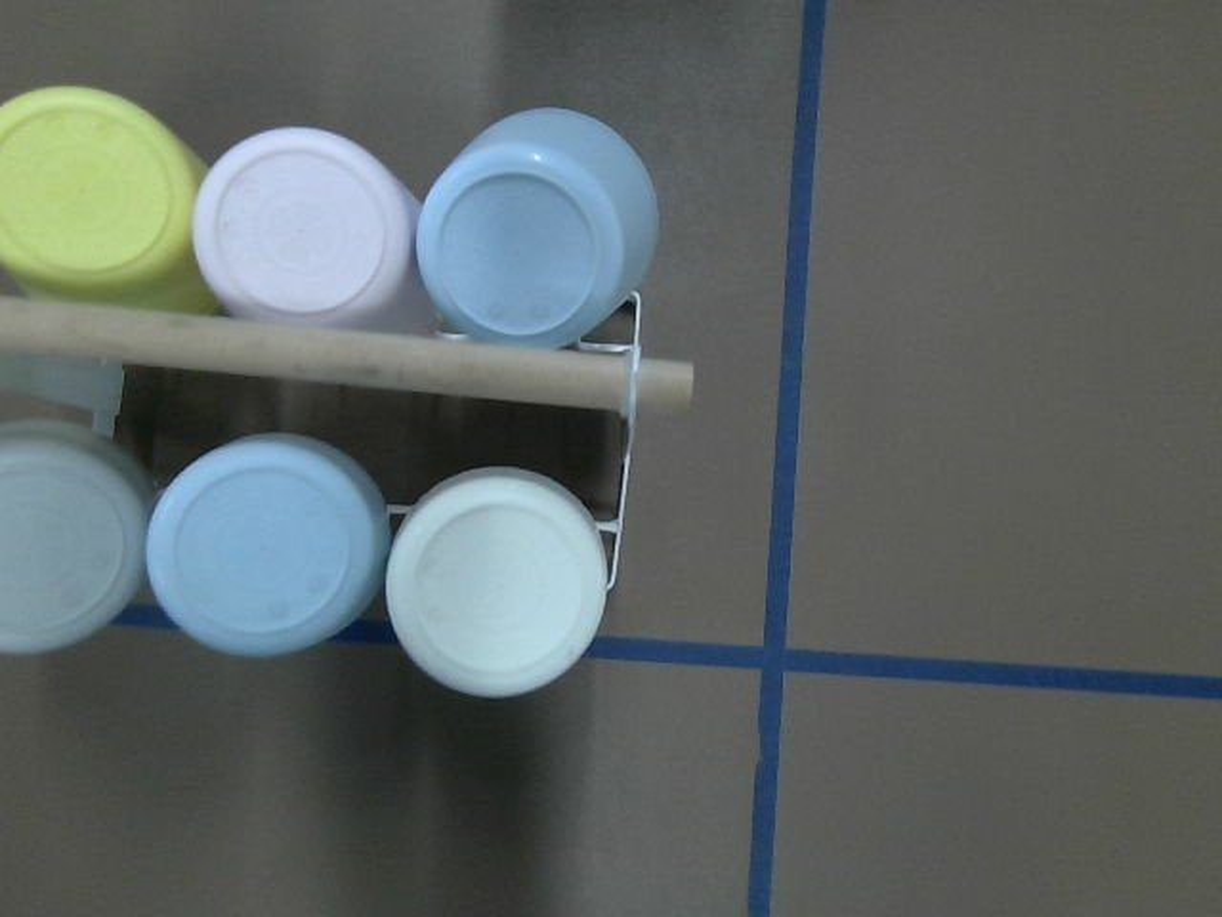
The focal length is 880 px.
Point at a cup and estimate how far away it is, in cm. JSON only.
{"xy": [537, 237], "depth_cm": 23.7}
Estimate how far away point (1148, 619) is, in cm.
39.0
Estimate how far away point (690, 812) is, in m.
0.38
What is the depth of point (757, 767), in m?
0.38
